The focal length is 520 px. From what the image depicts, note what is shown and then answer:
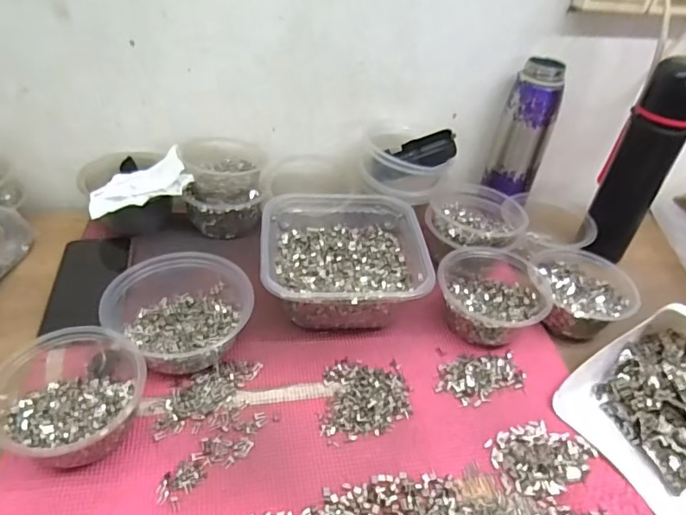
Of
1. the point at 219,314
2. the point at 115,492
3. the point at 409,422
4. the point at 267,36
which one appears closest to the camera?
the point at 115,492

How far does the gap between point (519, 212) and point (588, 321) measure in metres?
0.159

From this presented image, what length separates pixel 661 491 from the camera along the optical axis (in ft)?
1.458

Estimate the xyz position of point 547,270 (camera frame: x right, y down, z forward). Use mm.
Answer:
(239, 15, 603)

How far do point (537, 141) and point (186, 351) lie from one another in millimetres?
505

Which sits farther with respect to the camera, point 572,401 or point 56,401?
point 572,401

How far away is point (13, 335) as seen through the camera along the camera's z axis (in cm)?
51.9

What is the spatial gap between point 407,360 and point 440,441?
91mm

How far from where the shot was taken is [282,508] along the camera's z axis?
1.314 feet

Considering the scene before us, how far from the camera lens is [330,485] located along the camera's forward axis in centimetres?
41.8

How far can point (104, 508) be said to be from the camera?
1.285 feet

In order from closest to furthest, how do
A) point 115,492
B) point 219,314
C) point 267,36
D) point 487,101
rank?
point 115,492, point 219,314, point 267,36, point 487,101

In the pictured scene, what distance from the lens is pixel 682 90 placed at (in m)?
0.555

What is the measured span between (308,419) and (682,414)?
336 millimetres

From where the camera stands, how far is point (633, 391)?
0.498 meters

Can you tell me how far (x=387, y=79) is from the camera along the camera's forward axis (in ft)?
2.154

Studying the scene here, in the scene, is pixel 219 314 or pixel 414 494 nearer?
pixel 414 494

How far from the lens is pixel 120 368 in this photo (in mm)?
470

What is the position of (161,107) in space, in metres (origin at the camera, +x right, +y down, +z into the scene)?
(-0.225, -0.185, 0.637)

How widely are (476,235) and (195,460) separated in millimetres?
368

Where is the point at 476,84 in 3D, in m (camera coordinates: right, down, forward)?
(0.176, -0.228, 0.680)

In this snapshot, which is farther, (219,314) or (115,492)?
(219,314)

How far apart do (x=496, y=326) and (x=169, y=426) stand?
0.319 m
